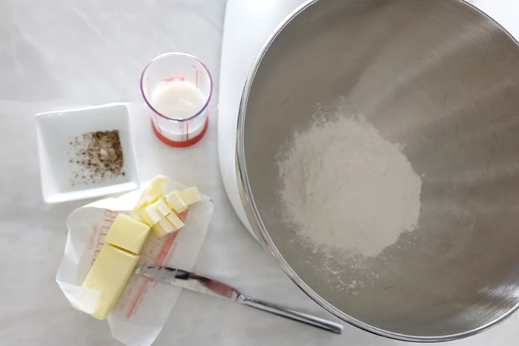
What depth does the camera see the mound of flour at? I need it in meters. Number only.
0.482

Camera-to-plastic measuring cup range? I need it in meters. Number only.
0.532

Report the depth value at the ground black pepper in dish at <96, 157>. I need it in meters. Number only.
0.532

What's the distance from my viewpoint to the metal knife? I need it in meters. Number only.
0.511

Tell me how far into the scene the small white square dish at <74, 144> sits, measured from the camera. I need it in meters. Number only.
0.533

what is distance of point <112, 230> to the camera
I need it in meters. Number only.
0.497

